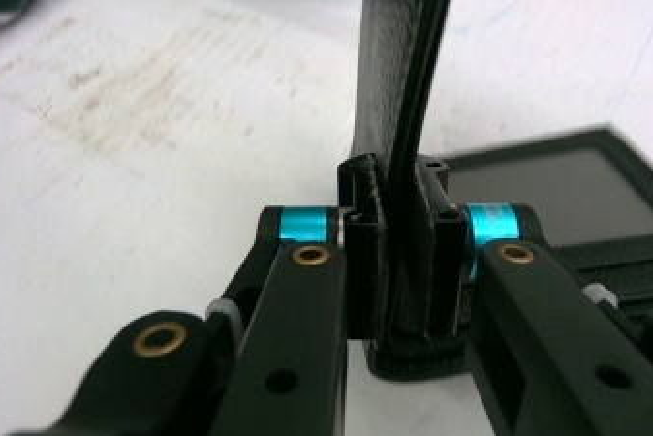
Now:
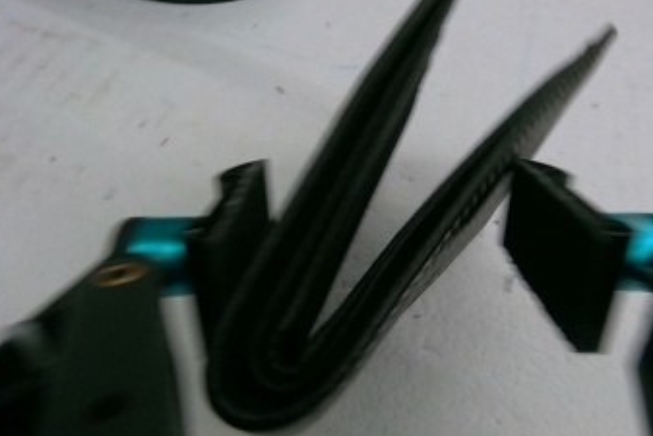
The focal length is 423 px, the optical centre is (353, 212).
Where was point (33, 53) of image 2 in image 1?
[214, 31]
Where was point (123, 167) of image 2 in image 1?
[261, 111]
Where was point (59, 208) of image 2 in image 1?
[215, 138]
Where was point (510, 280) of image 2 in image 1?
hidden
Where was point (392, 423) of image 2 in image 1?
hidden
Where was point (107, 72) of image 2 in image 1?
[260, 42]
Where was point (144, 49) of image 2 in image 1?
[289, 23]
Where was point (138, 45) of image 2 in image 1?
[285, 21]
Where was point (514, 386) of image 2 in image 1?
hidden
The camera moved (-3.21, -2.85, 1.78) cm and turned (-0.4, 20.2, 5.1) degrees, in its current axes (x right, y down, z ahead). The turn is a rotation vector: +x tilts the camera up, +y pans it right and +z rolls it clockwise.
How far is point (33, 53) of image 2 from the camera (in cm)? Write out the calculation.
Same point in image 1: (214, 31)
Lens distortion: small
Corrected for the turn = (214, 31) rotated by (0.4, -20.2, -5.1) degrees = (-4, 11)
Parallax in y = 11 − 53 = -42 px
Pixels from centre = 11 − 212 = -201 px
Depth = (focal length × move down − pixels from centre × move ahead) ÷ parallax = (423 × (-2.85) − (-201) × 1.78) ÷ (-42) = (-1205.55 − (-357.78)) ÷ (-42) = -847.77 ÷ (-42) = 20.2 cm
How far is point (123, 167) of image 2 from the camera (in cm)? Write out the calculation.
Same point in image 1: (261, 111)
Lens distortion: small
Corrected for the turn = (261, 111) rotated by (0.4, -20.2, -5.1) degrees = (73, 109)
Parallax in y = 109 − 167 = -58 px
Pixels from centre = 109 − 212 = -103 px
Depth = (focal length × move down − pixels from centre × move ahead) ÷ parallax = (423 × (-2.85) − (-103) × 1.78) ÷ (-58) = (-1205.55 − (-183.34)) ÷ (-58) = -1022.21 ÷ (-58) = 17.6 cm
